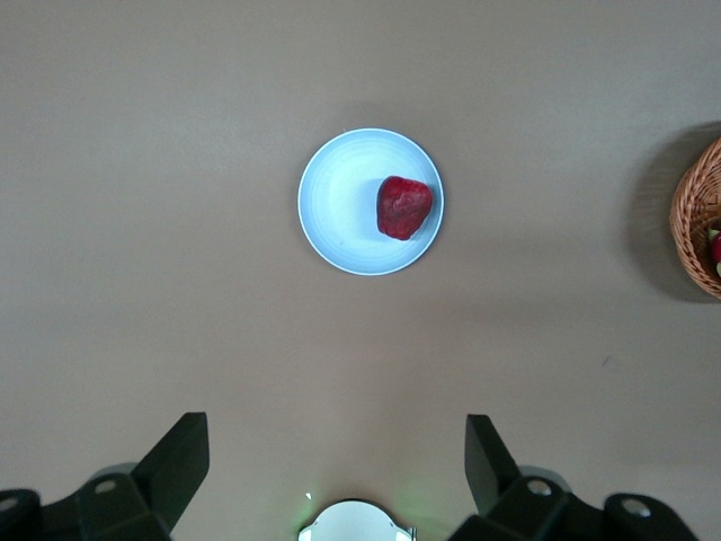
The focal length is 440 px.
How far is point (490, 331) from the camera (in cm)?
65.3
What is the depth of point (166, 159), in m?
0.623
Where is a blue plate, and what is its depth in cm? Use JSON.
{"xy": [344, 175], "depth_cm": 61.2}
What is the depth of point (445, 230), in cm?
62.5
